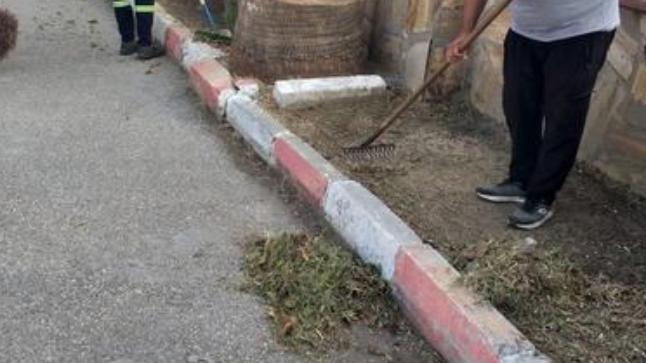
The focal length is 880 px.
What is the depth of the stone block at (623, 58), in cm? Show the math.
Endpoints: (619, 29), (626, 81)
True span ≈ 25.5 cm
Span in the image = √((626 − 619)² + (81 − 29)²) = 52 px
Distance = focal length × true span / span in the image = 880 × 25.5 / 52 = 431.5 cm
